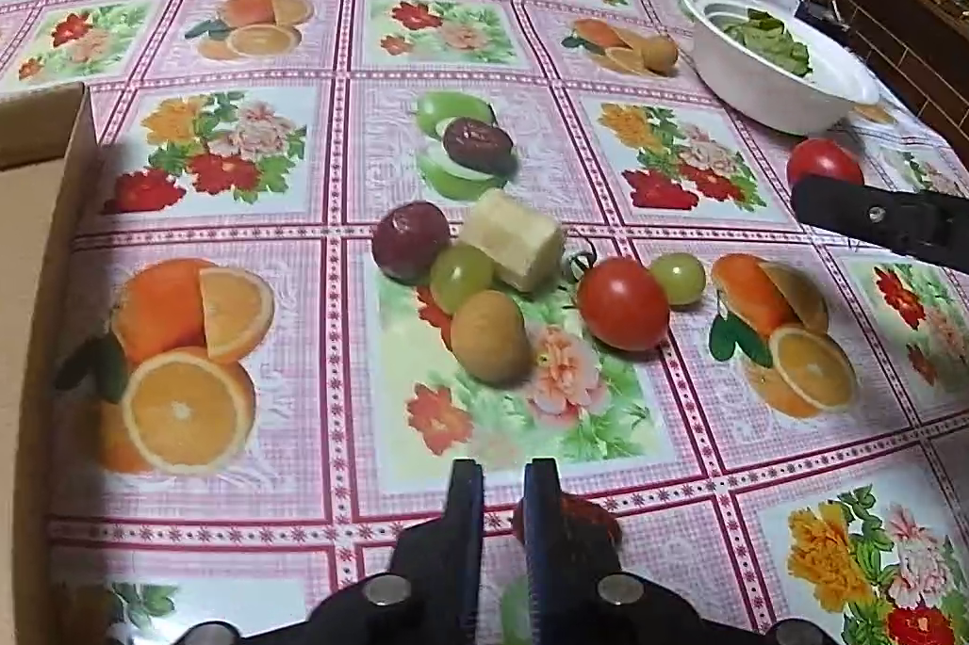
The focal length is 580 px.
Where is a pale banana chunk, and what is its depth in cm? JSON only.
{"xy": [514, 240], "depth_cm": 20.4}
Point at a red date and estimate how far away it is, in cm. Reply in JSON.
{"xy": [479, 145], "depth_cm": 25.2}
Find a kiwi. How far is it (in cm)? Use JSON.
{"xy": [490, 334], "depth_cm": 18.4}
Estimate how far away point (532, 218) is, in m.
0.206
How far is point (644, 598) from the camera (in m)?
0.072
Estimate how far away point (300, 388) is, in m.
0.180
